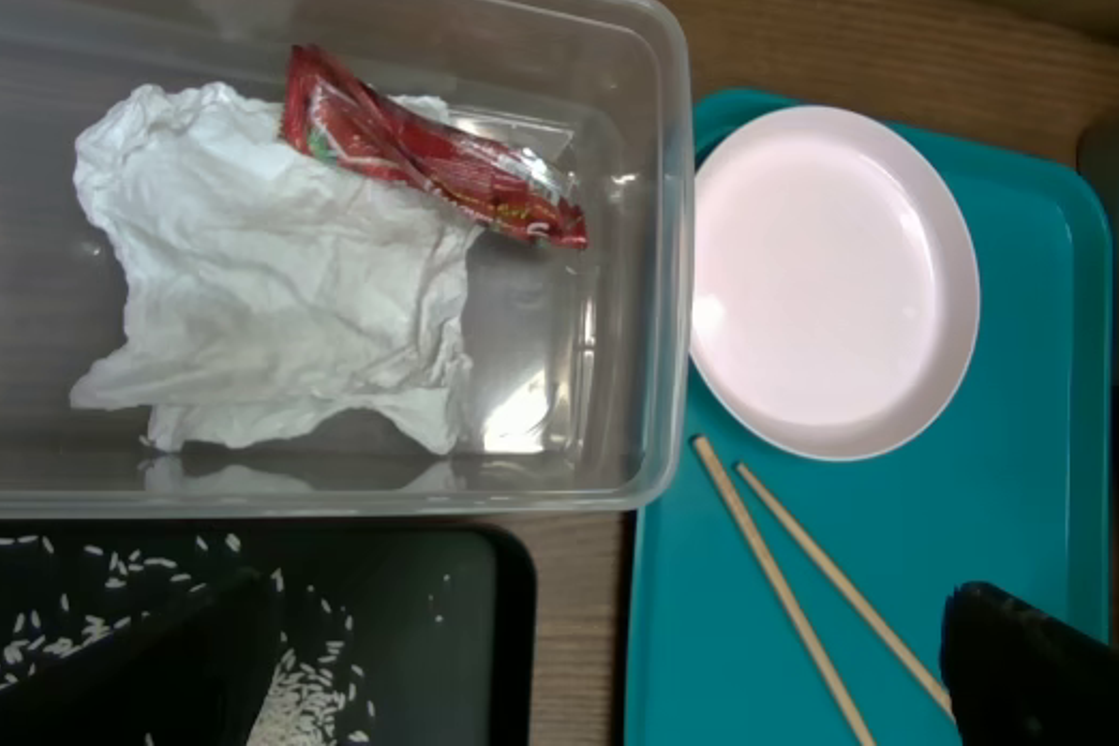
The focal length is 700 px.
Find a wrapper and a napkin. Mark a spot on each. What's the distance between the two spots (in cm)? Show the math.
Wrapper: pixel (429, 157), depth ≈ 29.4 cm
Napkin: pixel (269, 296), depth ≈ 27.3 cm
Gap across the image ≈ 8.4 cm
Depth gap = 29.4 - 27.3 = 2.1 cm
Distance = √(gap across the image² + depth gap²) = √(8.4² + 2.1²) = 8.7 cm
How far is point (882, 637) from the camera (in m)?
0.379
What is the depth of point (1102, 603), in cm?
41.5
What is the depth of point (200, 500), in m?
0.232
